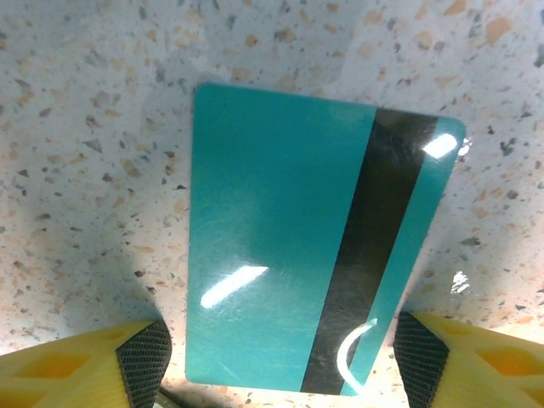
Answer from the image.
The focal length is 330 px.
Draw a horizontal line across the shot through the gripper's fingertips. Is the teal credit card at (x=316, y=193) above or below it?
above
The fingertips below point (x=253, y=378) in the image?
no
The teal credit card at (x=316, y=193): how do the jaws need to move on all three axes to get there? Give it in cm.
right: 0.8 centimetres, then up: 4.3 centimetres, then back: 0.2 centimetres
